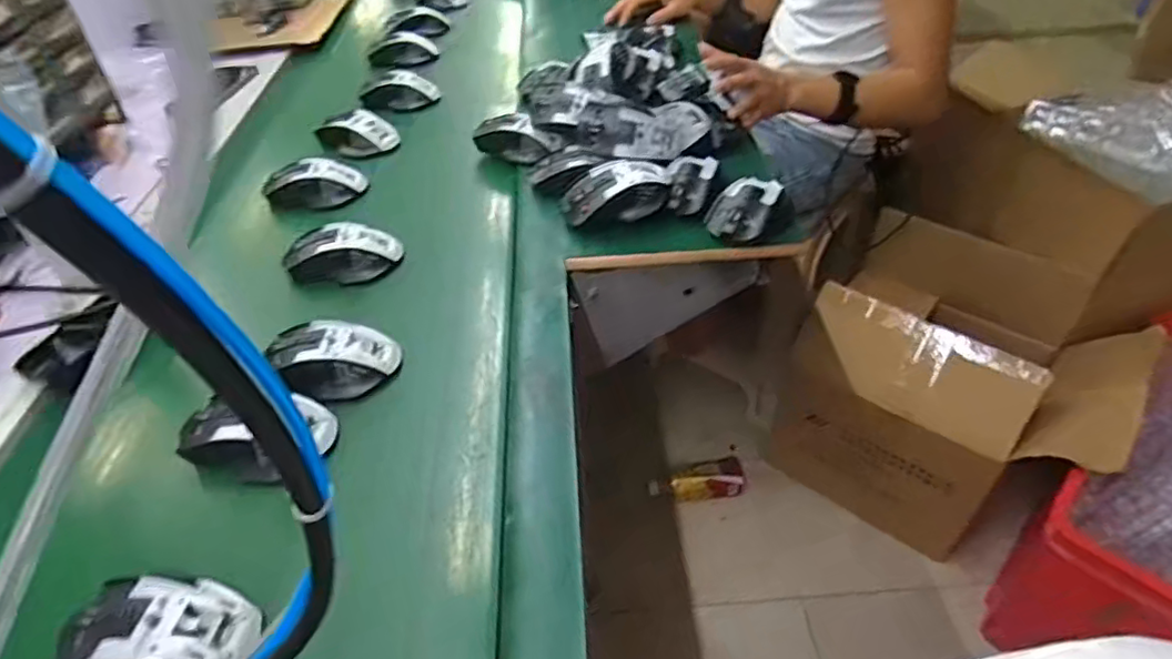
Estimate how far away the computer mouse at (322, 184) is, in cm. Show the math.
Opposite edges: (262, 184), (369, 184)
Real size ~ 12.7 cm
Apparent size = 369 - 262 = 107 px
Focal length ~ 670 px
Depth = focal length * real size / apparent size = 670 * 12.7 / 107 = 79.5 cm
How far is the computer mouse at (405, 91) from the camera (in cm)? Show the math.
Opposite edges: (360, 91), (441, 91)
Real size ~ 11.9 cm
Apparent size = 441 - 360 = 81 px
Depth = focal length * real size / apparent size = 670 * 11.9 / 81 = 98.4 cm
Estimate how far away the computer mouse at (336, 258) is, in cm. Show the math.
Opposite edges: (283, 256), (405, 256)
Real size ~ 12.5 cm
Apparent size = 405 - 283 = 122 px
Depth = focal length * real size / apparent size = 670 * 12.5 / 122 = 68.6 cm
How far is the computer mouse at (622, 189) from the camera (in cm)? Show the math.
Opposite edges: (561, 199), (671, 185)
Real size ~ 11.6 cm
Apparent size = sqrt((671 - 561)**2 + (199 - 185)**2) = 111 px
Depth = focal length * real size / apparent size = 670 * 11.6 / 111 = 70.0 cm
